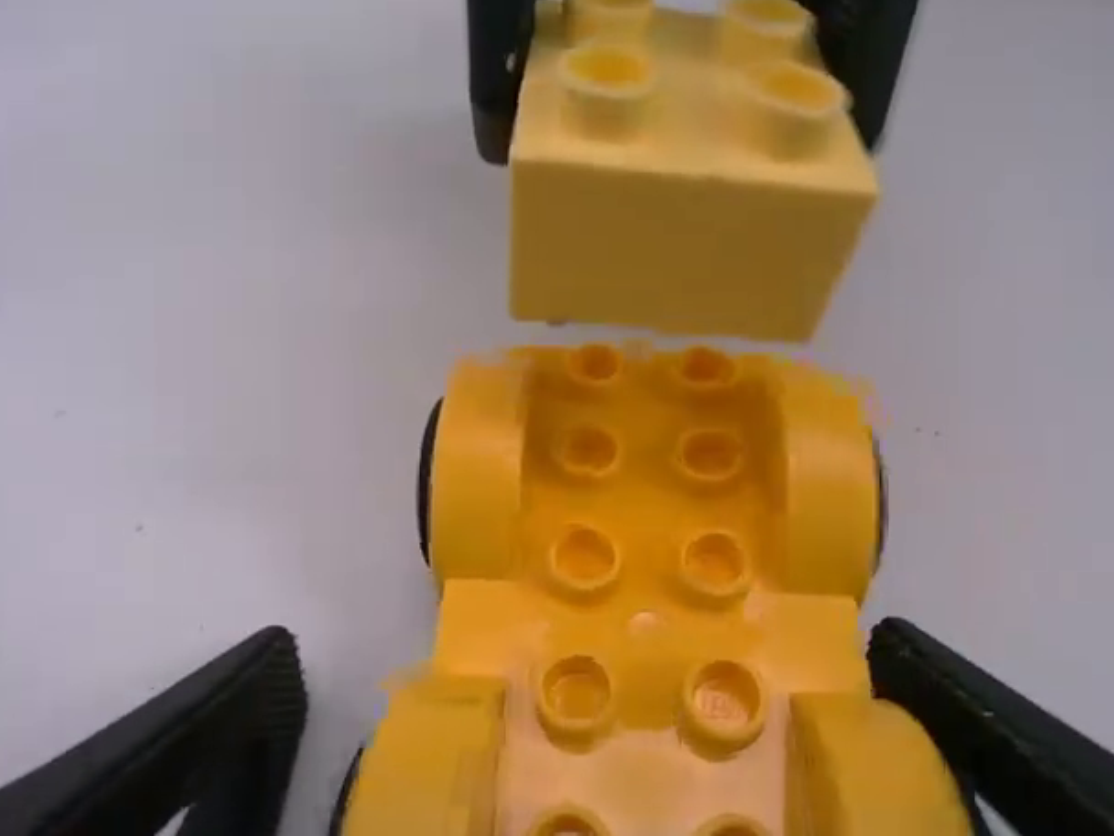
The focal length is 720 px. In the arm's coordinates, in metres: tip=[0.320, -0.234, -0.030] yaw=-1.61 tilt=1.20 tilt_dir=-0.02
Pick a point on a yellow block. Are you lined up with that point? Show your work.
Yellow block: at (697, 186)
Where the gripper would land, going straight down: (583, 662)
Gap right in the picture ≈ 0.013 m
Gap up in the picture ≈ 0.015 m
Picture right, in the arm's axes = (cos(yaw), sin(yaw)) = (cos(-1.61), sin(-1.61)) = (-0.039, -0.999)
Picture up, in the arm's axes = (-sin(yaw), cos(yaw)) = (0.999, -0.039)
Move = gap right · picture right + gap up · picture up = 0.013 · (-0.039, -0.999) + 0.015 · (0.999, -0.039) = (0.014, -0.014) m
New position = tip + move = (0.320, -0.234) + (0.014, -0.014) = (0.334, -0.248) m
Length of the move = √(0.014² + (-0.014)²) = 0.01980 m
Lined up (within 0.02 m)? 0.01980 < 0.02, so yes
